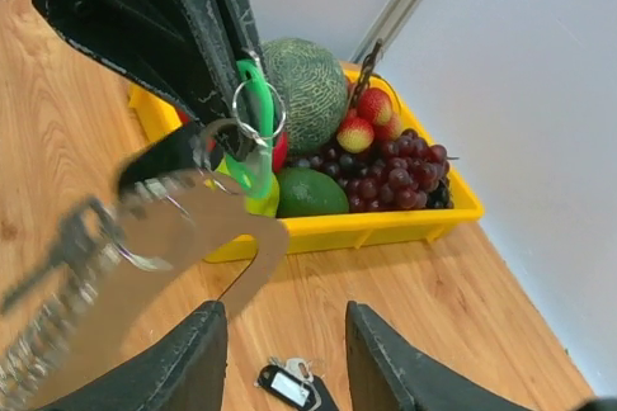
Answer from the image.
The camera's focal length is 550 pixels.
To reach the melon in this image, which way should the fruit tray @ 347,231 go vertically? -> up
On which side of the gripper does the melon appear in the picture, right or left? -> right
Which lateral side of the fingertips, as seen in the photo, is the fruit tray @ 347,231 on? -> right
